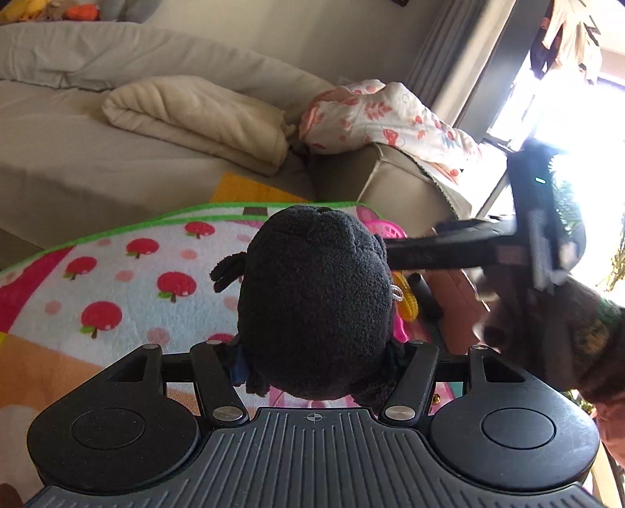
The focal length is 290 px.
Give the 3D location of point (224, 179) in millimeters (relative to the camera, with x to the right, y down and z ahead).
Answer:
(-130, -115, 409)

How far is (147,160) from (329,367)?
21.14 inches

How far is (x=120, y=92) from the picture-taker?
1.518 ft

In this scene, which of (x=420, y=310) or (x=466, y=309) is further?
(x=420, y=310)

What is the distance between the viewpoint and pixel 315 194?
2.274 ft

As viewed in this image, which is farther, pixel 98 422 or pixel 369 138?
pixel 369 138

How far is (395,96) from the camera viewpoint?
0.510 meters

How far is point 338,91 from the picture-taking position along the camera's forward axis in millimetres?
579

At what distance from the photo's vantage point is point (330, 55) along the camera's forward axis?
999 mm

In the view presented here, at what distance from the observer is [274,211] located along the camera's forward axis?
0.377 meters

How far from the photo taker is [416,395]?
0.219ft

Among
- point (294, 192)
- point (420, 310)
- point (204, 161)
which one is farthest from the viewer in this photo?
point (294, 192)

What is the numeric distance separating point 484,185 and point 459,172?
2.541 meters

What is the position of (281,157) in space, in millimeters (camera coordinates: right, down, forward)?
(-66, -209, 587)

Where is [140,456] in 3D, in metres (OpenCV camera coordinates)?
(-0.035, 0.040, 0.041)

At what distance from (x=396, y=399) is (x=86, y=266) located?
9.25 inches

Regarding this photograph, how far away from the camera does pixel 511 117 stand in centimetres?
217.0

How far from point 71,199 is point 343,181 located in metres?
0.519

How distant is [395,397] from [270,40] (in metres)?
1.267

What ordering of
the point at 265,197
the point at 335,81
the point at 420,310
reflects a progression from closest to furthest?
the point at 420,310 → the point at 265,197 → the point at 335,81

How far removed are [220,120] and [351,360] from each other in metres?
0.582

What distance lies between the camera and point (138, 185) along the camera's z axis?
0.421 metres

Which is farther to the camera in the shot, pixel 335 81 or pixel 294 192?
pixel 335 81
